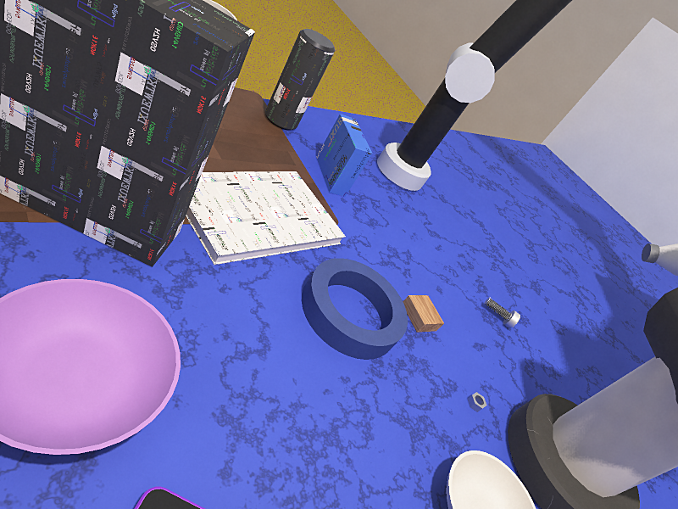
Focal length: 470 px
Q1. How far back from the lens is the can at pixel <299, 79>? Answer in a sentence.
A1. The can at pixel <299, 79> is at a depth of 650 mm.

Q2. Estimate how far from the lens the block at pixel <422, 313> is. Answer in a sentence.
A2. From where the picture was taken, the block at pixel <422, 313> is about 530 mm away.

Q3. Checking: how far is the book at pixel <258, 215> from my camera right now? Answer in a sentence.
A3. The depth at the book at pixel <258, 215> is 515 mm.

